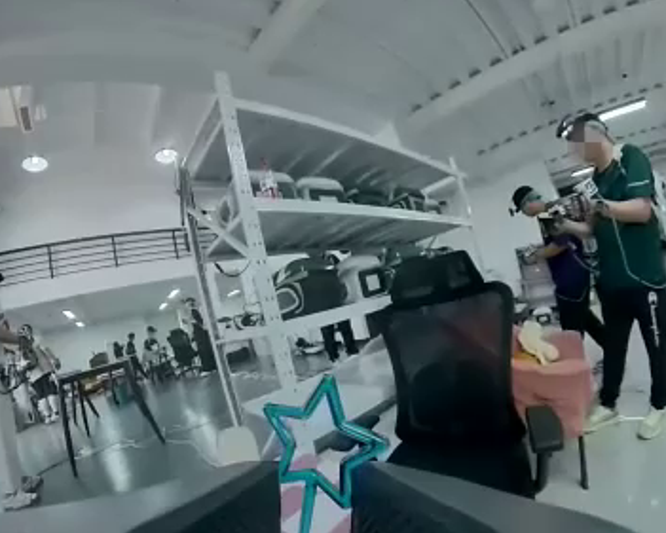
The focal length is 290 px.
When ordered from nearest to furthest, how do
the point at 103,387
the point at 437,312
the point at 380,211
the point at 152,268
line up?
the point at 437,312 < the point at 380,211 < the point at 103,387 < the point at 152,268

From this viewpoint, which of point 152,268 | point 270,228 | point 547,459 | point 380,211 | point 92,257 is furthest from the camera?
point 152,268

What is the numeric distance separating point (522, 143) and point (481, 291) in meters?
4.733

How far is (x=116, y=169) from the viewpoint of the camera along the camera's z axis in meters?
5.102

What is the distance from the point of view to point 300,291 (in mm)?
1187

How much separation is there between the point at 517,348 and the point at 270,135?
1.705 meters

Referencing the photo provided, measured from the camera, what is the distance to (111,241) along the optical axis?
19.210 feet

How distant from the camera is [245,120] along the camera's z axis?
111.4 centimetres

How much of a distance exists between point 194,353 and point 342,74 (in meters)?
5.864

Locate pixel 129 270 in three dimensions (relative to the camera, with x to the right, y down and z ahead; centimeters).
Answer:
(-491.4, -7.6, 609.4)

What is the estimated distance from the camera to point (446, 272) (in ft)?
3.573

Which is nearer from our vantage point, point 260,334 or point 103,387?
point 260,334

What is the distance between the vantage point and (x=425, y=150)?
4254 mm

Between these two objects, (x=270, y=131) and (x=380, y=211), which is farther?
(x=380, y=211)

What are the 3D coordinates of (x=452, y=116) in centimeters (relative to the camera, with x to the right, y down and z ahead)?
(144.8, -186.4, 331.5)

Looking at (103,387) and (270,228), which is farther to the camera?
(103,387)

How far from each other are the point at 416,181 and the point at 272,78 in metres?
1.371

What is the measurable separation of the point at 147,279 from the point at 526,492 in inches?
304.42

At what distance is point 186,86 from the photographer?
1.745 metres

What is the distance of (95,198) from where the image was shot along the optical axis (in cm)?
551.1

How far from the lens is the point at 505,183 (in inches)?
210.77

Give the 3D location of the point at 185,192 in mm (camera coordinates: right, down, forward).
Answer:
(-760, -408, 1401)

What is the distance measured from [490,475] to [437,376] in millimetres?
398
